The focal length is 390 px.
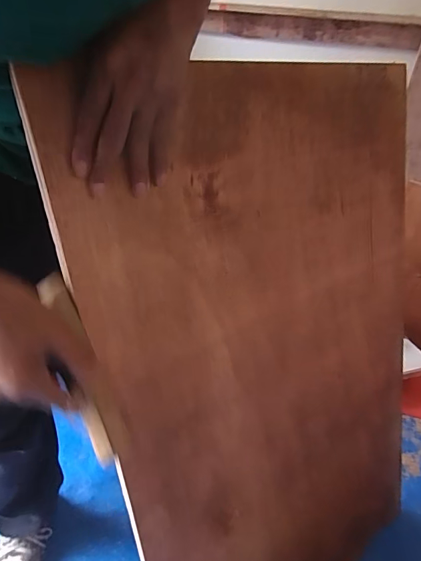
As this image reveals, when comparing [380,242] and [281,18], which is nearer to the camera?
[380,242]

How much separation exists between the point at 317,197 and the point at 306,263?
94 millimetres

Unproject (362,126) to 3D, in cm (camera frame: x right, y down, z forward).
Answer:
(22.7, -22.9, 59.8)

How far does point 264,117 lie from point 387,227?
1.062ft

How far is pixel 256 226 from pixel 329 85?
22.4cm

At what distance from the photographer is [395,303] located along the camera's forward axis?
2.406 ft

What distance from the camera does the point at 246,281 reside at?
498 mm

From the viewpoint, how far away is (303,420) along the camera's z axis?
615 mm

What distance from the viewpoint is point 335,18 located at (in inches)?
46.07

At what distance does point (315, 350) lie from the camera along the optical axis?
2.002 feet

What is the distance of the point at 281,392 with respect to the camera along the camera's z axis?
57.2 cm

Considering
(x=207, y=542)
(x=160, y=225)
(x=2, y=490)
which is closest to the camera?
(x=160, y=225)

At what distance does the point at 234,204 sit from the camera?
47.0 centimetres

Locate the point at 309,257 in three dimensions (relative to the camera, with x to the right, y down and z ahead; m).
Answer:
(0.142, -0.032, 0.565)

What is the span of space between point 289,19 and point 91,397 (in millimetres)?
1299

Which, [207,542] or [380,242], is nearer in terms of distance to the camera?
[207,542]

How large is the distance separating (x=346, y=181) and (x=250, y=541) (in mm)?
564

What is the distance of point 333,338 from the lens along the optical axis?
0.625 metres

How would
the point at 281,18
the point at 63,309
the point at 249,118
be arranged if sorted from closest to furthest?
the point at 63,309 → the point at 249,118 → the point at 281,18

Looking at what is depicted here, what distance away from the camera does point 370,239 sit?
657 mm

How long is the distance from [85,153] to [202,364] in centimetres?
27.2

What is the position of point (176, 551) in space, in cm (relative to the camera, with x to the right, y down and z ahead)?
(-4.3, 34.9, 48.5)

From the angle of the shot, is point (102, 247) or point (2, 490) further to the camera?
point (2, 490)
